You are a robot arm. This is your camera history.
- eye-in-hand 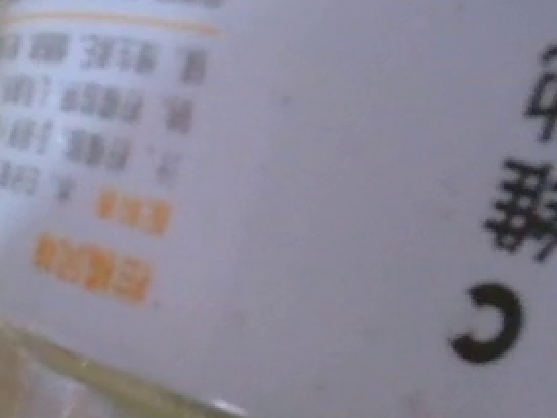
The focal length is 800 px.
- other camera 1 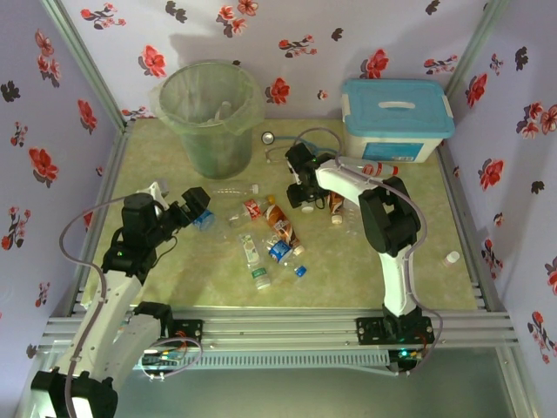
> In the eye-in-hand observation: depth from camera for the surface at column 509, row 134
Depth: 4.8 cm.
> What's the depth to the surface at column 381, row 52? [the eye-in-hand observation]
It's about 4.9 cm away.
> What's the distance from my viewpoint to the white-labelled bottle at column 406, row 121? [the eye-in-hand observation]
I'd estimate 4.8 cm.
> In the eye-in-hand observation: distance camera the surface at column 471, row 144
Estimated at 4.8 cm.
